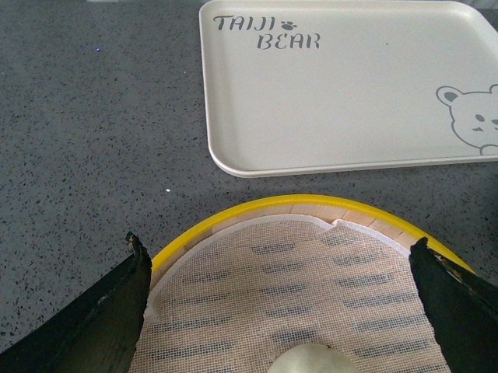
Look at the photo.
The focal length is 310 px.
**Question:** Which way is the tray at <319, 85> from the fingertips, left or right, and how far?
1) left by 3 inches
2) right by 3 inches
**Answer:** 2

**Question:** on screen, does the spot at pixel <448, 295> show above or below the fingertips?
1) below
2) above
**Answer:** 1

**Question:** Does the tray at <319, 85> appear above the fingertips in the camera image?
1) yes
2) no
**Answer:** 1

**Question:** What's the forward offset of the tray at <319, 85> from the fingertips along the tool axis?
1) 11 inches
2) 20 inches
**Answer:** 1

